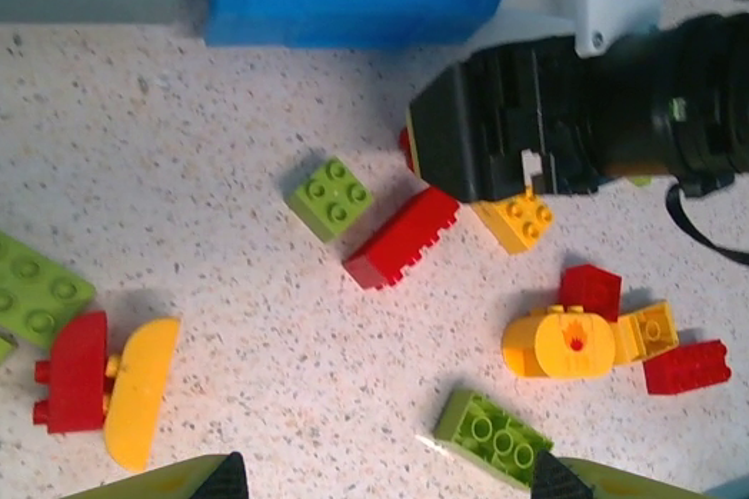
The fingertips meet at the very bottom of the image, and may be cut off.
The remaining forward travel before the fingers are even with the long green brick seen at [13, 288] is 126 millimeters.
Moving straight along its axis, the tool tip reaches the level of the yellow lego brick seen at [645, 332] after 249 millimeters.
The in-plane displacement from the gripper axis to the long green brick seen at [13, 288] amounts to 152 millimeters left and 30 millimeters down.
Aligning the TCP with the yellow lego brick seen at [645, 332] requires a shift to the right.
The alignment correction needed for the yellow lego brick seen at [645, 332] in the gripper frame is 169 millimeters right and 125 millimeters down.
